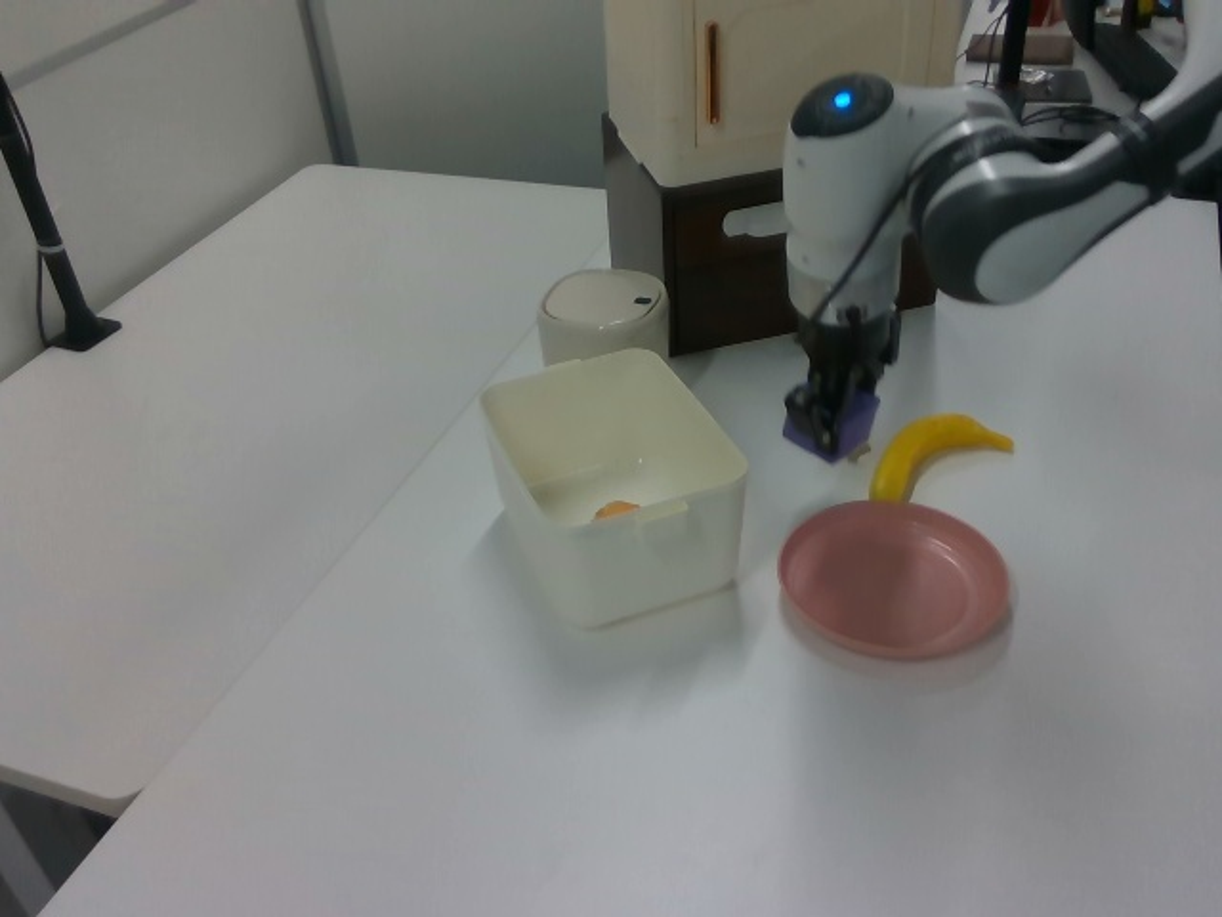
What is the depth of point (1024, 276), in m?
0.778
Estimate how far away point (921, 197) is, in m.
0.819
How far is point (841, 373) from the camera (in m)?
0.984
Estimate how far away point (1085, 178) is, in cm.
75.6
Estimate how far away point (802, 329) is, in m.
0.958
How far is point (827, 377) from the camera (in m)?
0.973
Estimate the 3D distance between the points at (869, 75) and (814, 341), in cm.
22.0
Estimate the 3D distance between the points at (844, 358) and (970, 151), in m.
0.207
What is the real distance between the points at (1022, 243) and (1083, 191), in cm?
5.0
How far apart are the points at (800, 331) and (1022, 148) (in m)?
0.234
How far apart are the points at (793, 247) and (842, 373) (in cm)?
14.3
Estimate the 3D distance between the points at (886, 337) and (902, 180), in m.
0.157
